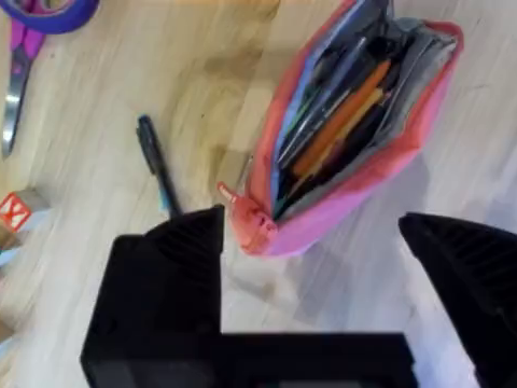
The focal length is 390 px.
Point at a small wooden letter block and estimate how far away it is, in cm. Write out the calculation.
Pixel: (23, 209)
Edges: (6, 226), (38, 194)
Apparent span = sqrt((38 - 6)^2 + (226 - 194)^2) = 45 px
Real span ≈ 4.2 cm
Depth = focal length * real span / apparent span = 390 * 4.2 / 45 = 36.4 cm
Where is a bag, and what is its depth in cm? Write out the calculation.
Pixel: (271, 236)
Edges: (274, 93), (401, 169)
Apparent span = sqrt((401 - 274)^2 + (169 - 93)^2) = 148 px
Real span ≈ 10.2 cm
Depth = focal length * real span / apparent span = 390 * 10.2 / 148 = 26.9 cm
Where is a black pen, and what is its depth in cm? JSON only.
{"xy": [149, 141], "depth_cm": 36.9}
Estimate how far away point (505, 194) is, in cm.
33.2
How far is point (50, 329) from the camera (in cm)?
41.9
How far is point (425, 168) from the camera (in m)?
0.340
